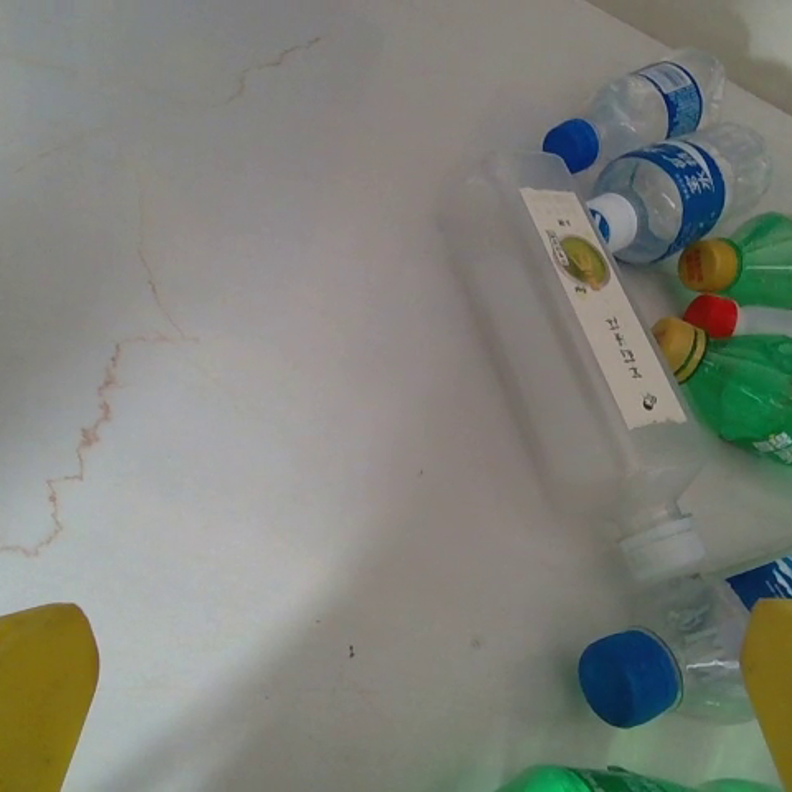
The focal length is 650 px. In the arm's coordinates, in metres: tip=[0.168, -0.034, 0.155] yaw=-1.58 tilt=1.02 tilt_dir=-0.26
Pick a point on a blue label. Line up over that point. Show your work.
Blue label: pixel (693, 172)
Spot straight below the gripper: (247, 710)
Error right in the picture ≈ 0.197 m
Error up in the picture ≈ 0.263 m
Picture right, in the arm's axes = (cos(yaw), sin(yaw)) = (cos(-1.58), sin(-1.58)) = (-0.009, -1.000)
Picture up, in the arm's axes = (-sin(yaw), cos(yaw)) = (1.000, -0.009)
Move = error right × picture right + error up × picture up = 0.197 × (-0.009, -1.000) + 0.263 × (1.000, -0.009) = (0.261, -0.199) m
Goal = tip + move = (0.168, -0.034) + (0.261, -0.199) = (0.429, -0.233) m
Length of the move = √(0.261² + (-0.199)²) = 0.328 m
Lined up before the move (within 0.02 m)? 0.328 ≥ 0.02, so no
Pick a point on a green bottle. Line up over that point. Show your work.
Green bottle: pixel (781, 259)
Spot straight below the gripper: (247, 710)
Error right in the picture ≈ 0.264 m
Error up in the picture ≈ 0.234 m
Picture right, in the arm's axes = (cos(yaw), sin(yaw)) = (cos(-1.58), sin(-1.58)) = (-0.009, -1.000)
Picture up, in the arm's axes = (-sin(yaw), cos(yaw)) = (1.000, -0.009)
Move = error right × picture right + error up × picture up = 0.264 × (-0.009, -1.000) + 0.234 × (1.000, -0.009) = (0.232, -0.266) m
Goal = tip + move = (0.168, -0.034) + (0.232, -0.266) = (0.400, -0.300) m
Length of the move = √(0.232² + (-0.266)²) = 0.353 m
Lined up before the move (within 0.02 m)? 0.353 ≥ 0.02, so no
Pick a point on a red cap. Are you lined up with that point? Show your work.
Red cap: pixel (711, 312)
Spot straight below the gripper: (247, 710)
Error right in the picture ≈ 0.227 m
Error up in the picture ≈ 0.204 m
Picture right, in the arm's axes = (cos(yaw), sin(yaw)) = (cos(-1.58), sin(-1.58)) = (-0.009, -1.000)
Picture up, in the arm's axes = (-sin(yaw), cos(yaw)) = (1.000, -0.009)
Move = error right × picture right + error up × picture up = 0.227 × (-0.009, -1.000) + 0.204 × (1.000, -0.009) = (0.202, -0.229) m
Goal = tip + move = (0.168, -0.034) + (0.202, -0.229) = (0.370, -0.263) m
Length of the move = √(0.202² + (-0.229)²) = 0.305 m
Lined up (within 0.02 m)? 0.305 ≥ 0.02, so no
